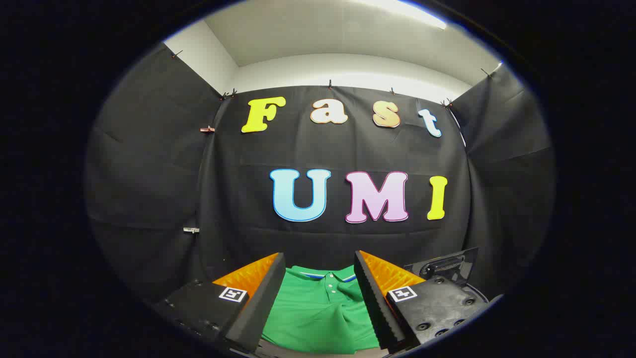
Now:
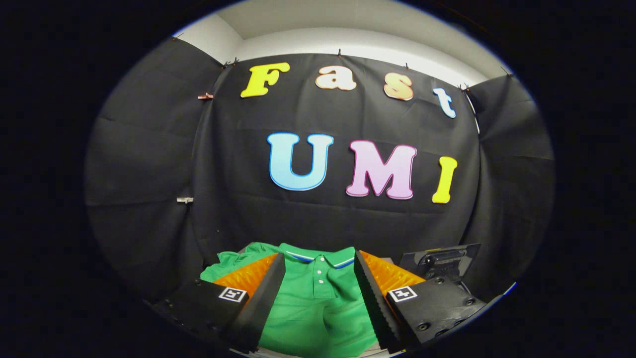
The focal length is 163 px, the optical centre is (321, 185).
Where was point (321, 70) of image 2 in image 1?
[314, 104]
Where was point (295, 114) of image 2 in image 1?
[294, 149]
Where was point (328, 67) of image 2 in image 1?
[321, 100]
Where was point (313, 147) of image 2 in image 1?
[312, 181]
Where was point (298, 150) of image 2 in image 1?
[299, 185]
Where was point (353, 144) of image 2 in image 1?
[348, 176]
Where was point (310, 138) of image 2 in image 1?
[309, 173]
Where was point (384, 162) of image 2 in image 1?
[379, 189]
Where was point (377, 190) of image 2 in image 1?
[374, 215]
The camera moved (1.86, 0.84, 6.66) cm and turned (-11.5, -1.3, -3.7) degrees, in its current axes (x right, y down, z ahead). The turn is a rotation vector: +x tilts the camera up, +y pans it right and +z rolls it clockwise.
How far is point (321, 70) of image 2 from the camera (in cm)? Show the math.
Same point in image 1: (314, 104)
Lens distortion: too large to triangulate
Depth by eye ≈ 70.4 cm
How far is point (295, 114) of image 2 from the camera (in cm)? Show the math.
Same point in image 1: (294, 149)
Lens distortion: too large to triangulate
Depth by eye ≈ 73.5 cm
